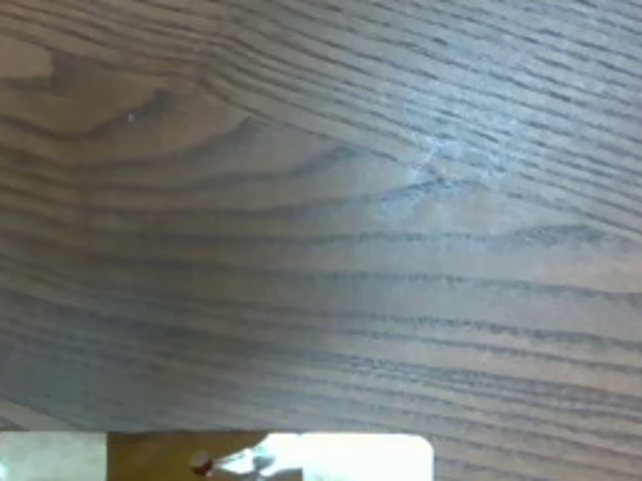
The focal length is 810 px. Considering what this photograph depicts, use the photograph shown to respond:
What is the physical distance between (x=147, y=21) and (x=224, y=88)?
0.109 ft

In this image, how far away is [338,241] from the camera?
0.903ft

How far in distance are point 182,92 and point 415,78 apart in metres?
0.07

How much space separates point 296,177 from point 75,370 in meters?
0.10

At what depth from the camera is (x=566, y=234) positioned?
0.28 metres

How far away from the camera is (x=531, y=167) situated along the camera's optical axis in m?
0.28

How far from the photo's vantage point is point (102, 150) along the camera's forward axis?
0.865 ft

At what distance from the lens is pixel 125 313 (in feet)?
0.89

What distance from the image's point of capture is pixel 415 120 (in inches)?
10.69

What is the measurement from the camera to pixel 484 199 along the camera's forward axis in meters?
0.28

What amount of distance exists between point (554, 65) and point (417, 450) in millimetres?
134

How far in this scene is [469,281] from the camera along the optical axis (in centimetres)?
28.1

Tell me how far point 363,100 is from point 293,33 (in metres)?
0.03

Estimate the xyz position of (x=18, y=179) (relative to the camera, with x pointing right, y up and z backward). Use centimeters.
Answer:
(-10.3, 2.1, -26.3)

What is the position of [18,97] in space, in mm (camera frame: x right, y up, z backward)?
(-101, 48, -259)

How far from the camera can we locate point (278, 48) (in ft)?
0.87

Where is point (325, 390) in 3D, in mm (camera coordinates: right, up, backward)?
(1, -52, -282)

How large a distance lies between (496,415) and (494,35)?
4.96 inches
